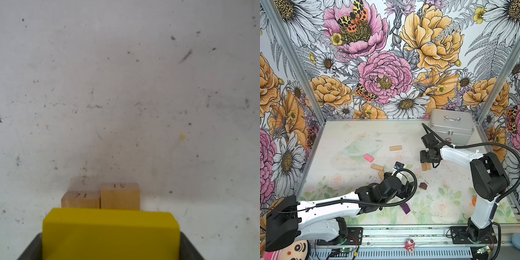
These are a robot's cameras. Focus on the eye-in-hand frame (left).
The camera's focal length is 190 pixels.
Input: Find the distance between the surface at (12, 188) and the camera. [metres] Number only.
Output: 0.127
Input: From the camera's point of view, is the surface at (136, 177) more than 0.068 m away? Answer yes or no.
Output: Yes
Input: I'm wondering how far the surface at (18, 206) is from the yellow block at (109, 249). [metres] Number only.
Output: 0.085
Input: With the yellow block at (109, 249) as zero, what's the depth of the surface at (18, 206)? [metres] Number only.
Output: 0.048
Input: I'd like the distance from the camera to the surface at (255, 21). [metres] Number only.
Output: 0.135
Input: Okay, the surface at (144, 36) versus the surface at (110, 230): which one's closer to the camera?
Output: surface at (110, 230)
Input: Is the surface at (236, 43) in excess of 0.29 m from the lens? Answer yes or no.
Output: No
